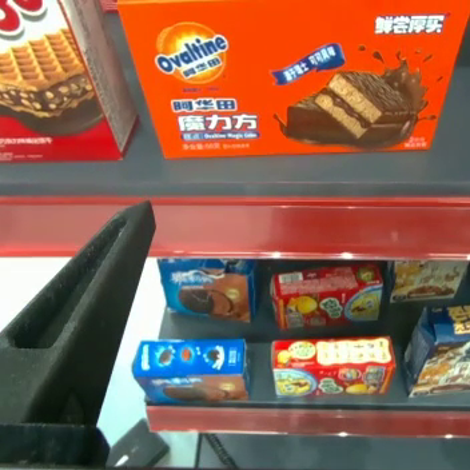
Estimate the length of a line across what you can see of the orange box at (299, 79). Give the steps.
True size ≈ 16.8 cm
Edges: (140, 79), (449, 79)
Apparent size = 449 - 140 = 309 px
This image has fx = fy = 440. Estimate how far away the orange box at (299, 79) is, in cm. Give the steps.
Distance from the camera = focal length · true size / apparent size = 440 · 16.8 / 309 = 23.9 cm
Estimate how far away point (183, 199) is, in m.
0.264
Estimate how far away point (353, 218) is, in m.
0.258
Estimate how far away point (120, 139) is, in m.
0.277
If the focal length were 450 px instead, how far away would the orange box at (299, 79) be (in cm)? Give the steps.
Distance from the camera = focal length · true size / apparent size = 450 · 16.8 / 309 = 24.5 cm
